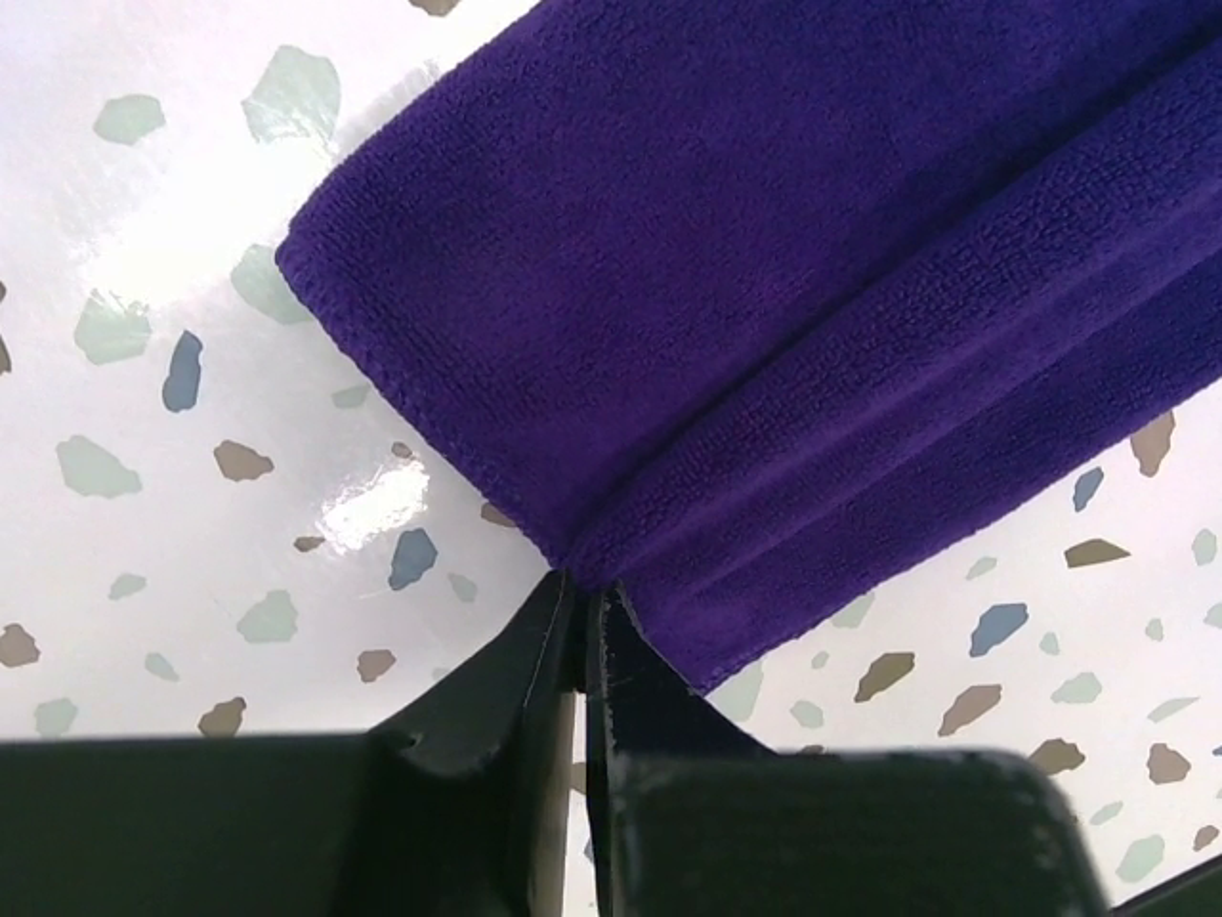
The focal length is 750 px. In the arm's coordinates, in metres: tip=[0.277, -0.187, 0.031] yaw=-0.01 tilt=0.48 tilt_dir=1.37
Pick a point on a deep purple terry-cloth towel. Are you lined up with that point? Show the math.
Deep purple terry-cloth towel: at (766, 291)
Going straight down, the gripper lands at: (576, 541)
Error right in the image ≈ 0.036 m
Error up in the image ≈ 0.055 m
Image right, in the arm's axes = (cos(yaw), sin(yaw)) = (cos(-0.01), sin(-0.01)) = (1.000, -0.010)
Image up, in the arm's axes = (-sin(yaw), cos(yaw)) = (0.010, 1.000)
Move = error right × image right + error up × image up = 0.036 × (1.000, -0.010) + 0.055 × (0.010, 1.000) = (0.037, 0.055) m
Target = tip + move = (0.277, -0.187) + (0.037, 0.055) = (0.314, -0.132) m
Distance to move = √(0.037² + 0.055²) = 0.066 m
Lined up (within 0.02 m)? 0.066 ≥ 0.02, so no
